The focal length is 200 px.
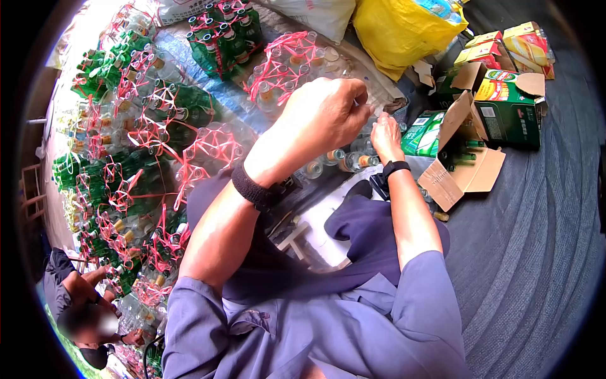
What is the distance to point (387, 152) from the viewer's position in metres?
0.397

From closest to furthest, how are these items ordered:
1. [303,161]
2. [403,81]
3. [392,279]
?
[303,161] → [392,279] → [403,81]

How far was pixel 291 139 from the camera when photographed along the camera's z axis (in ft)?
0.581

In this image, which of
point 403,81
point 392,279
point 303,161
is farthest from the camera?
point 403,81

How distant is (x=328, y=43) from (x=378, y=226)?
726mm

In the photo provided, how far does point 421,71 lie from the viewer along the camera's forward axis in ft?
2.250

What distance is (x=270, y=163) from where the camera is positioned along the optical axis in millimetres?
180

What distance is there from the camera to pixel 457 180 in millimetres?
584

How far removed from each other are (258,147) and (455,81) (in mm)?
860

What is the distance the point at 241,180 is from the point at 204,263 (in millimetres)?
118

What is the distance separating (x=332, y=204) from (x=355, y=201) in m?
0.096

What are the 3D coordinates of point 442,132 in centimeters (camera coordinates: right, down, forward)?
(35.6, -16.1, 44.7)

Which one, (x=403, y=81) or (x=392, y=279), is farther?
(x=403, y=81)

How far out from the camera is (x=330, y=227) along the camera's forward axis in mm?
714

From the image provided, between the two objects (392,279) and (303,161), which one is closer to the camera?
(303,161)

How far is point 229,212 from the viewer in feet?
0.634

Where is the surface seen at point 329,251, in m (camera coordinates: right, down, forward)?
(0.055, 0.257, 0.787)

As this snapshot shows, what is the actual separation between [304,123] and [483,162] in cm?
80.2

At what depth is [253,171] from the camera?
0.610 feet

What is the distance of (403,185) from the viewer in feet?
1.174

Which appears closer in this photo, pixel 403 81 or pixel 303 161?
pixel 303 161

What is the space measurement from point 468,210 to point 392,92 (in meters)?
0.570

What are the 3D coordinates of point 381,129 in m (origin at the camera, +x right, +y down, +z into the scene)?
(0.154, -0.142, 0.422)
